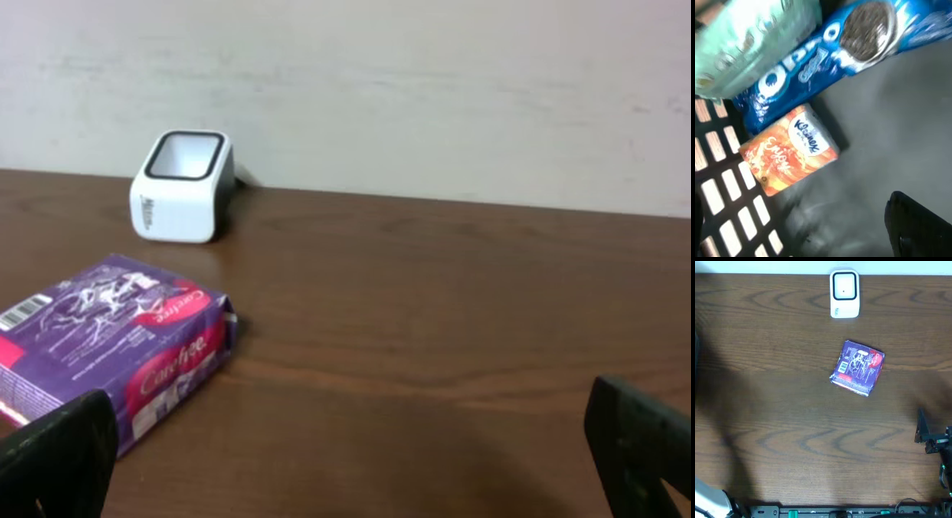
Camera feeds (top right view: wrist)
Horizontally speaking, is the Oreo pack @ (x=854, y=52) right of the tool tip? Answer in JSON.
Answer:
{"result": true}
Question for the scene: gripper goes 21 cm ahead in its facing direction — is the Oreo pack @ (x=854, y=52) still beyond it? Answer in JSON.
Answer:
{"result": false}
